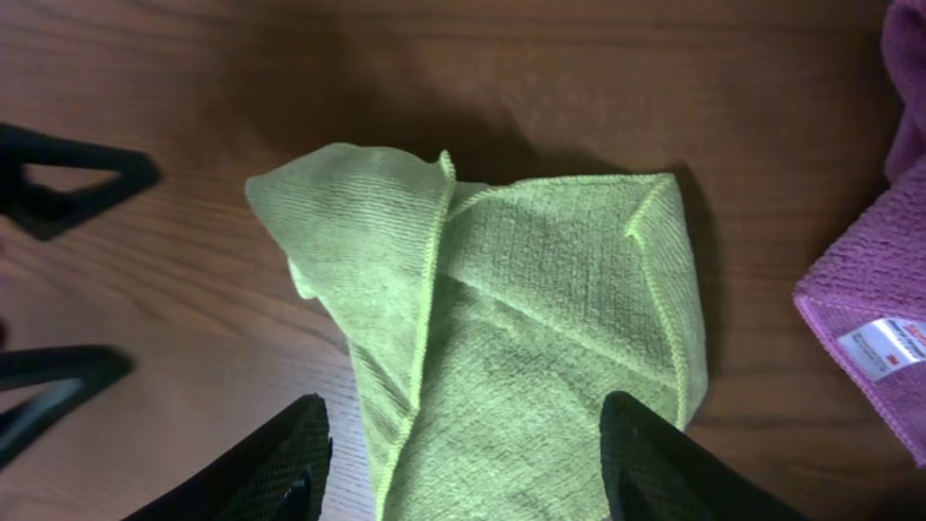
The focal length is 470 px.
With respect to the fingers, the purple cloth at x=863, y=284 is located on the right.
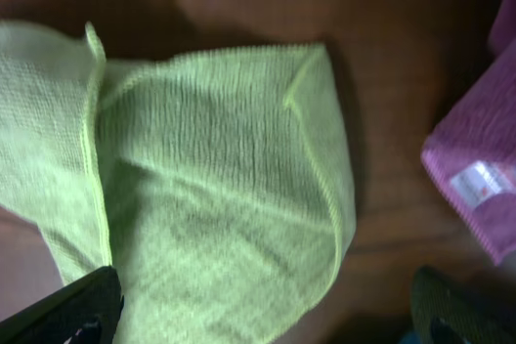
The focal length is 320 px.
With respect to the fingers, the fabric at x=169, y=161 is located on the left.
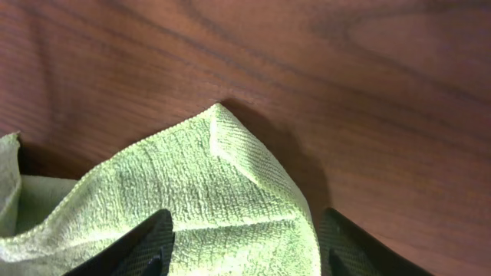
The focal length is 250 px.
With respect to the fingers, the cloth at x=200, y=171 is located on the left.
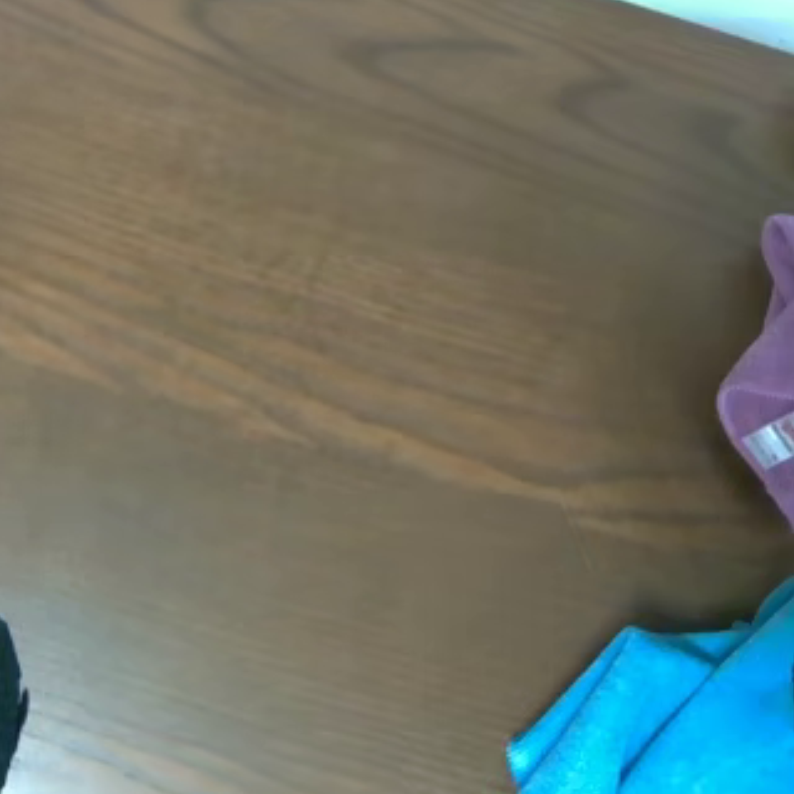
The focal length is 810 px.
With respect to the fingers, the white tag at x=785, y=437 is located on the right.
